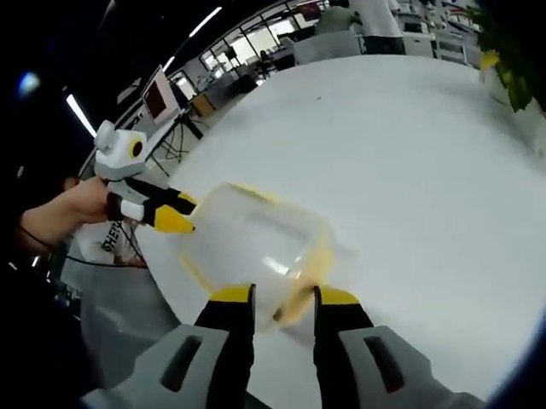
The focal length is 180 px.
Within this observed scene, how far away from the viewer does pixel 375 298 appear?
0.146 m

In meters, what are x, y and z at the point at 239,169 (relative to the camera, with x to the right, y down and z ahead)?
(-0.088, -0.083, 0.387)

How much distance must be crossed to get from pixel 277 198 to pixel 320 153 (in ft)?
0.361

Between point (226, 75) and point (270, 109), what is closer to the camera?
point (270, 109)

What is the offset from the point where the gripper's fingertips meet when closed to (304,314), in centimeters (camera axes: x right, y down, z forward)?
(1.5, 6.0, 4.1)

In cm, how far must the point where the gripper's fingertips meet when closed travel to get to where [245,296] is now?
4.9

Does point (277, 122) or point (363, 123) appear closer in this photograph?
point (363, 123)

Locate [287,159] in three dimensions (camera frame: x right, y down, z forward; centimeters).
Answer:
(1.5, -8.9, 33.1)

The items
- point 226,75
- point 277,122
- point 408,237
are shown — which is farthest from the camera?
point 226,75

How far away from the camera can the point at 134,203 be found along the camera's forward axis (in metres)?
0.159

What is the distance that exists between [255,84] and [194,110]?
1.919 metres

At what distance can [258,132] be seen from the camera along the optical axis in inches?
18.18

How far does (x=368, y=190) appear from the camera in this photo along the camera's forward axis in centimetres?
22.0

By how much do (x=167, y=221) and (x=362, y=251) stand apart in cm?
21.9

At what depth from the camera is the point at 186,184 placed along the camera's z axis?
48.9cm

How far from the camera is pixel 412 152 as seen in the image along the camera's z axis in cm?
21.5

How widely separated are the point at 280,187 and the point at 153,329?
1.100 feet

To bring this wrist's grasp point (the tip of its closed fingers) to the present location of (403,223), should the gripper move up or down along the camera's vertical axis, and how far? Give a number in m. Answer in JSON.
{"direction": "up", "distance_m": 0.037}

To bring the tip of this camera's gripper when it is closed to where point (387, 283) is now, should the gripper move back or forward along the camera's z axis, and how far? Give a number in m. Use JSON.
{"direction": "forward", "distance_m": 0.021}

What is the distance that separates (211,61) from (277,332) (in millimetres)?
6382

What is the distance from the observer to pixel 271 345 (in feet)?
0.524

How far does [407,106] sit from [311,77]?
1.640 ft

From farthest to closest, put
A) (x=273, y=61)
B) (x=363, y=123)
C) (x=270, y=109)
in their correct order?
(x=273, y=61) → (x=270, y=109) → (x=363, y=123)

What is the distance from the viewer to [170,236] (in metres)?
0.371

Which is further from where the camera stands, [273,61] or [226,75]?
[226,75]

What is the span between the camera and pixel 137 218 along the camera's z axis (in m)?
0.160

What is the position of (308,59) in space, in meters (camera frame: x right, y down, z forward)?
(0.210, -1.073, 0.971)
